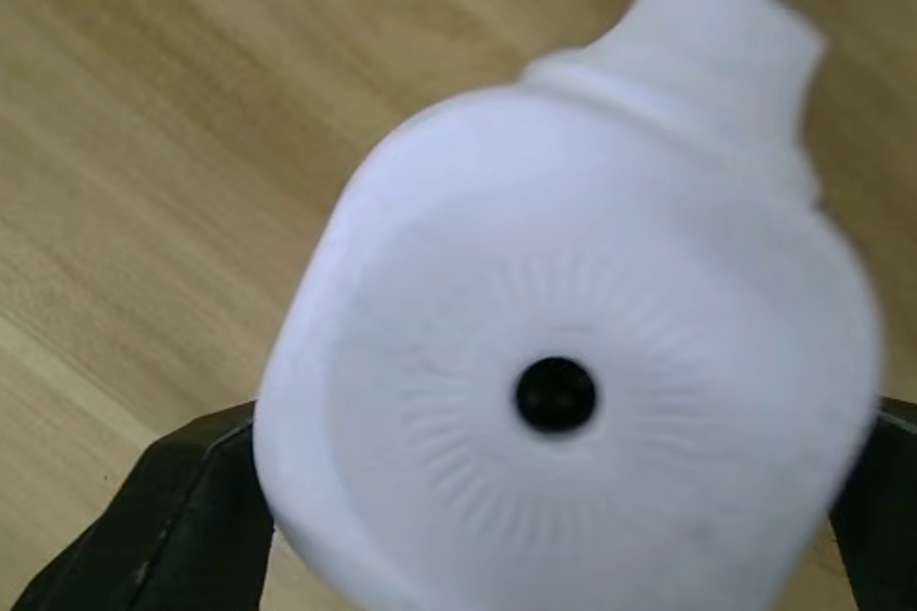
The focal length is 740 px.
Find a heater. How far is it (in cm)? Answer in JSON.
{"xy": [571, 396], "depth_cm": 7.3}
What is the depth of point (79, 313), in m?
0.121
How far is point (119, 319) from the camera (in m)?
0.120
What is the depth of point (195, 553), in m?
0.068
